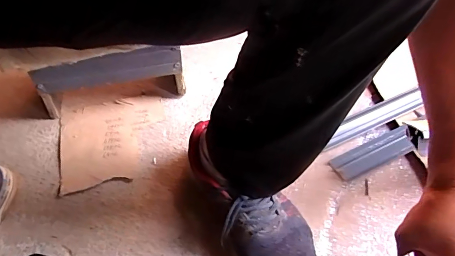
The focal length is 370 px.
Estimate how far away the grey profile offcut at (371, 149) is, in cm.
62.1
